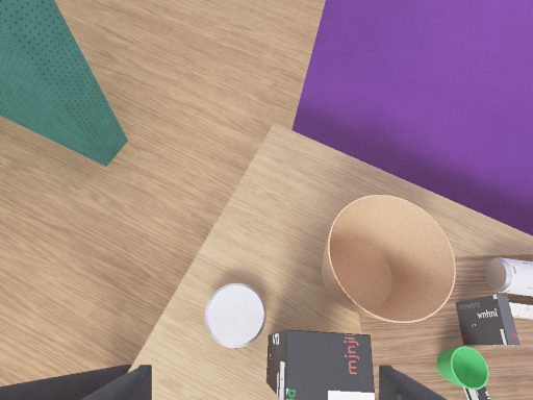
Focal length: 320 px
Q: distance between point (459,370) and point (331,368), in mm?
295 mm
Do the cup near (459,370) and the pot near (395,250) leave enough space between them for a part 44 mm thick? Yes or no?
Yes
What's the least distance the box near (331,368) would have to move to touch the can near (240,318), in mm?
12 mm
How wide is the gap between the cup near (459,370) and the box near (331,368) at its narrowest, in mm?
163 mm
